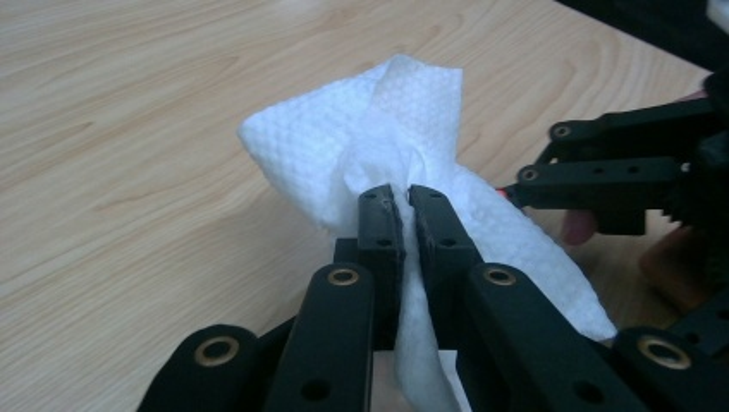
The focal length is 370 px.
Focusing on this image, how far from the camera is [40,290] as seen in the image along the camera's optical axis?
14.9 cm

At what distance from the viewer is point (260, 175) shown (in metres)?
0.194

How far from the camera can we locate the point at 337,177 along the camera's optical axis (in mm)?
110

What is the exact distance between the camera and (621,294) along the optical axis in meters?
0.176

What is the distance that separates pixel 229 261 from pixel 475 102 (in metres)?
0.186

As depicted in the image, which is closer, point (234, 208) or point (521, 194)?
point (521, 194)

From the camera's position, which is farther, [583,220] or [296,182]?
[583,220]

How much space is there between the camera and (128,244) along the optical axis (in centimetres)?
16.4

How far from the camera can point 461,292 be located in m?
0.075

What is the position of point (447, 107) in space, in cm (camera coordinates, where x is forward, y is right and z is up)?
(12.2, 2.8, 3.2)

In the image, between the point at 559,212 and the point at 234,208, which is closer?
the point at 234,208

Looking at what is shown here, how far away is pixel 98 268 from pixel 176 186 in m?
0.050

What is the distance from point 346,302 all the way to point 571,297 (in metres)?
0.058

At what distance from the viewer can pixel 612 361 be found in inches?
2.22

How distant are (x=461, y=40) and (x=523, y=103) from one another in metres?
0.080

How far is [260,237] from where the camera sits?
0.173 meters

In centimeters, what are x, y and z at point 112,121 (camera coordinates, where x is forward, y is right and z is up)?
(20.7, -14.0, 4.8)

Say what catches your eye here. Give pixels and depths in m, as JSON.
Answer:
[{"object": "white paper towel", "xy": [404, 146], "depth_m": 0.115}]
